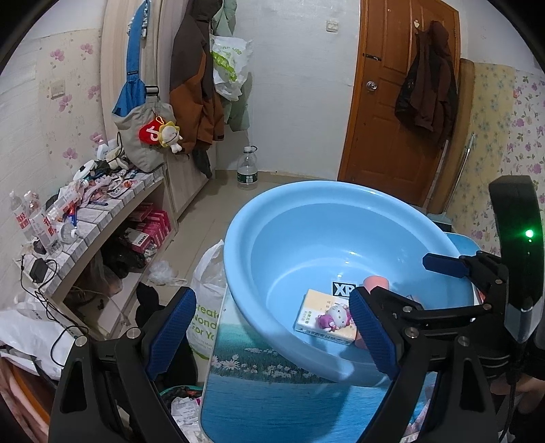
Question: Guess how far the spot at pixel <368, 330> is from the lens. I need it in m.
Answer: Around 0.082 m

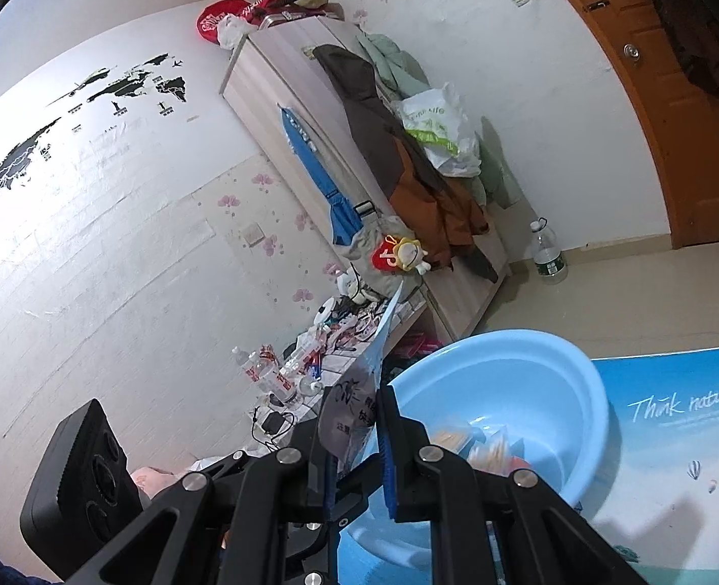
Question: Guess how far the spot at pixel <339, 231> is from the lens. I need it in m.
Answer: Around 1.190 m

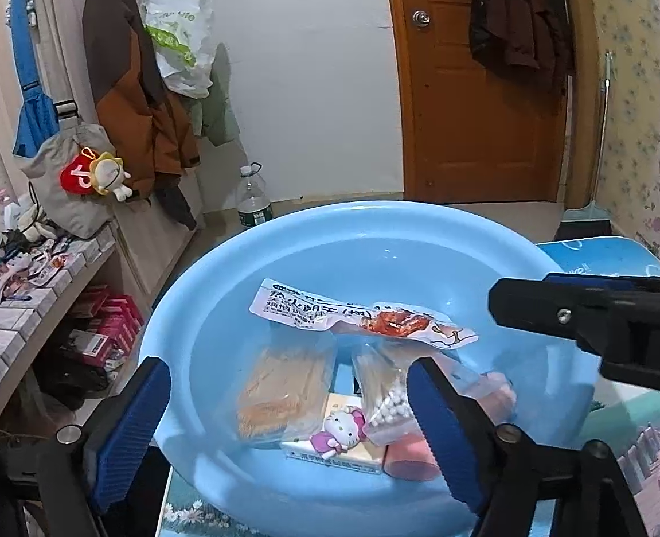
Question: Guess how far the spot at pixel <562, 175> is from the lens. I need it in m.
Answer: Around 1.549 m

